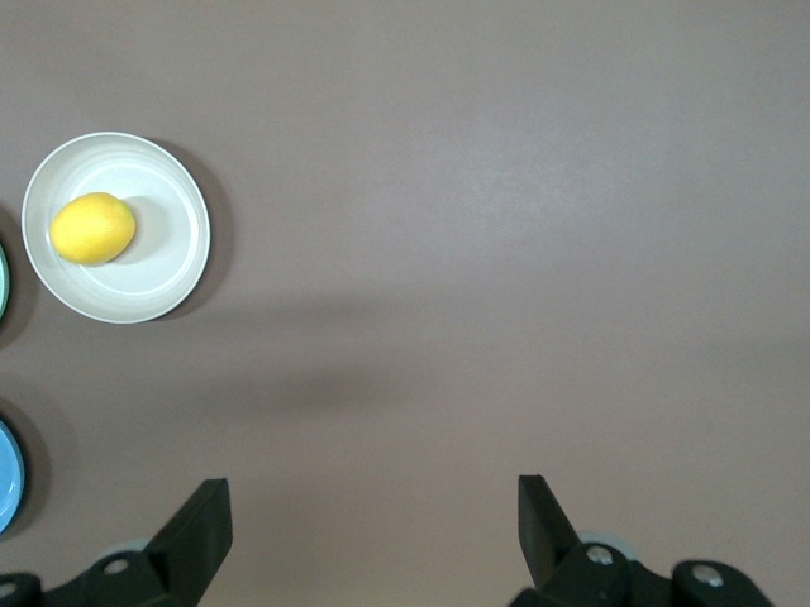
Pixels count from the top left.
L/R offset from the fingertips to the lemon: 29.1 cm to the left
end effector approach offset of the lemon: 32.0 cm
